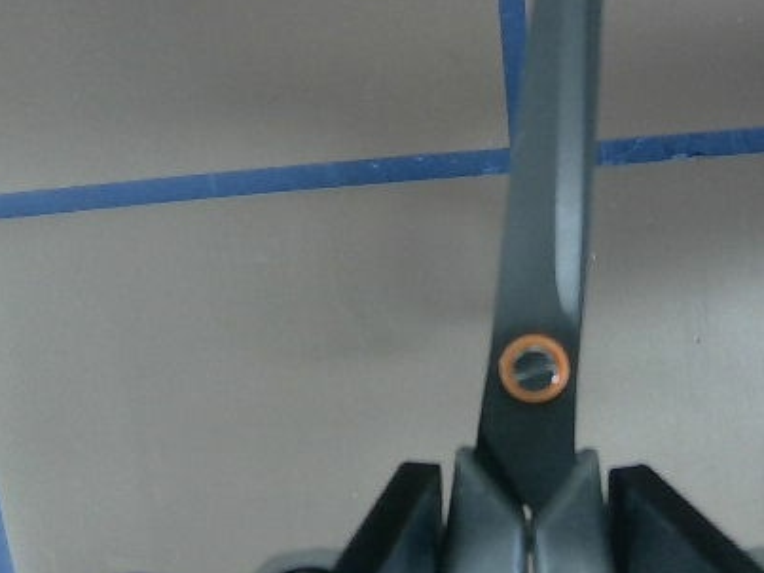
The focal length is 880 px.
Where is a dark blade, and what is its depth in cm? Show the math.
Location: (527, 441)
Edges: (513, 157), (592, 162)
Span in the image = √((592 − 513)² + (162 − 157)²) = 79 px
Real span ≈ 1.3 cm
Depth = focal length × real span / span in the image = 880 × 1.3 / 79 = 14.5 cm
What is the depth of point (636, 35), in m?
0.34
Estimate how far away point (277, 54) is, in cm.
33.8
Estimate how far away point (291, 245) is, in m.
0.35
